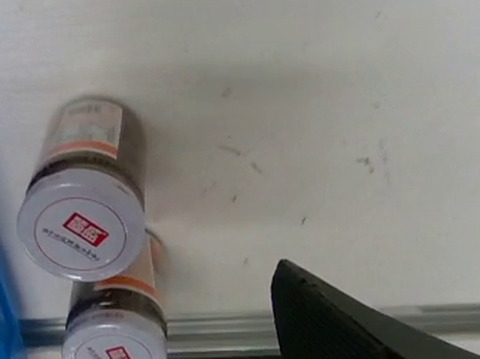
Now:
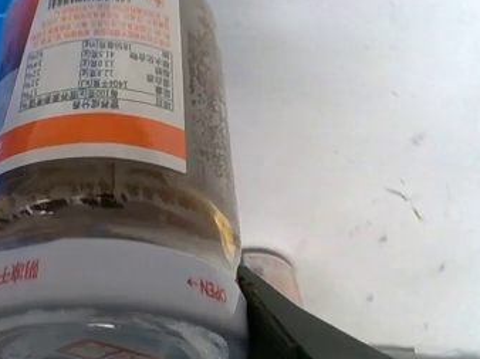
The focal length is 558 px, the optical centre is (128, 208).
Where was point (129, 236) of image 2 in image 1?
moved
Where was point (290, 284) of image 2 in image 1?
[154, 254]
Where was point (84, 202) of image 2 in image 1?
moved
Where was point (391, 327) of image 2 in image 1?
hidden
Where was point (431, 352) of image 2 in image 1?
hidden
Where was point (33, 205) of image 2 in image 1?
moved
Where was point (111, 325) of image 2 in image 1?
moved
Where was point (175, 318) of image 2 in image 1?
moved
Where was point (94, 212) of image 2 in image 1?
moved
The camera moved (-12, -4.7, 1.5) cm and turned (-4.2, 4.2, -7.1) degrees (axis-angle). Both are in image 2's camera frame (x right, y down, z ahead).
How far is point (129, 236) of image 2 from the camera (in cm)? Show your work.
Match in image 1: it moved, so can't triangulate
Estimated depth ≈ 9.9 cm
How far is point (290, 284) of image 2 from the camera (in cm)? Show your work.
Match in image 1: (154, 254)
Lens distortion: small
With the camera's turn undone = (154, 254) rotated by (4.2, -4.2, 7.1) degrees = (110, 213)
Shift in x = 110 − 290 = -180 px
Pixels from centre = 110 − 128 = -18 px
Depth = (focal length × move right − pixels from centre × move ahead) / shift = (558 × (-12) − (-18) × 1.5) / (-180) = (-6696 − (-27)) / (-180) = -6669 / (-180) = 37.0 cm
